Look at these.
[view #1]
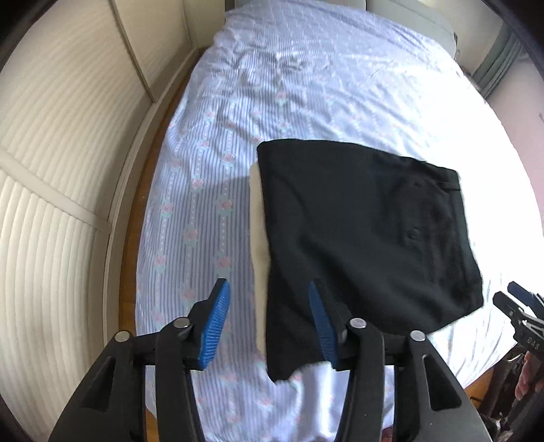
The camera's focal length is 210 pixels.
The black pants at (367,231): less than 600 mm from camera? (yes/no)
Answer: yes
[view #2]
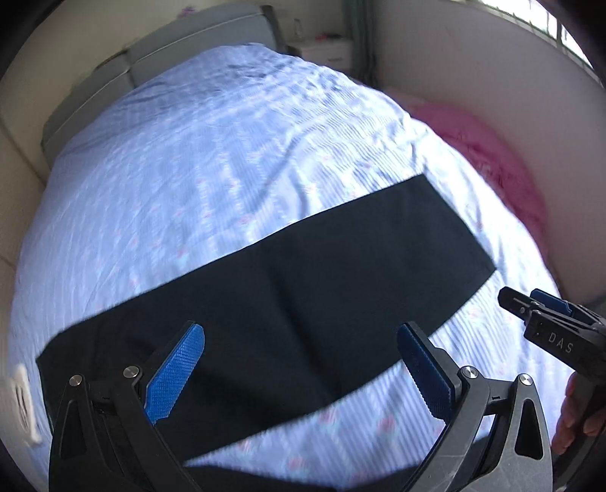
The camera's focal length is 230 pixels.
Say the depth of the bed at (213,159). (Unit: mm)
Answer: approximately 400 mm
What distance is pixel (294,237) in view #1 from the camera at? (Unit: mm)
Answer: approximately 211 mm
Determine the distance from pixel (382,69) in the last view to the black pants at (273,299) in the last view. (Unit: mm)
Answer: approximately 1780 mm
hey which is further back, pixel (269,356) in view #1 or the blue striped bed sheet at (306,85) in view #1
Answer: the blue striped bed sheet at (306,85) in view #1
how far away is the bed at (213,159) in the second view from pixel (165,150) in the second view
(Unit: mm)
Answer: approximately 187 mm
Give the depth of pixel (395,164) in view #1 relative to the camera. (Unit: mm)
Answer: approximately 252 mm
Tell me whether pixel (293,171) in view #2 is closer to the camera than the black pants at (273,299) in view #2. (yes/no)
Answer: no
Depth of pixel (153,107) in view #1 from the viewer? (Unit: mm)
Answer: approximately 964 mm
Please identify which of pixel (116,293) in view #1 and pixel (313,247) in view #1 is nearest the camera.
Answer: pixel (313,247) in view #1
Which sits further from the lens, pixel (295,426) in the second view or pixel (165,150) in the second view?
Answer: pixel (165,150) in the second view
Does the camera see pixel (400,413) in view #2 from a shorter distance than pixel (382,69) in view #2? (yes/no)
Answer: yes
